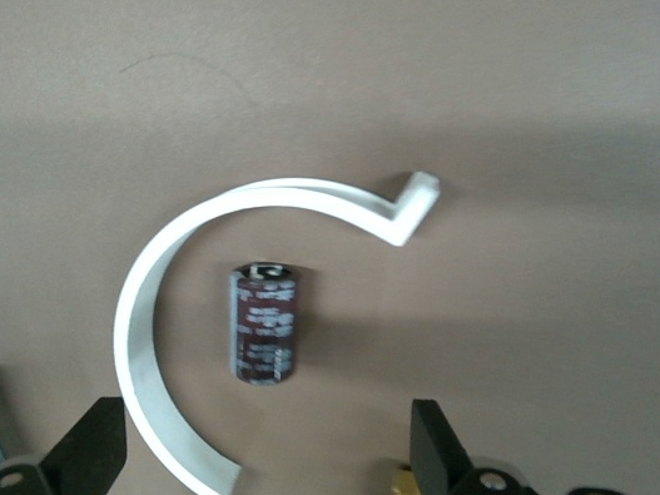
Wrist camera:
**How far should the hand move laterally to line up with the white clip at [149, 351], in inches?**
Left 2.5in

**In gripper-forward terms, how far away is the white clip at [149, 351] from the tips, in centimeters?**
Around 7.4cm

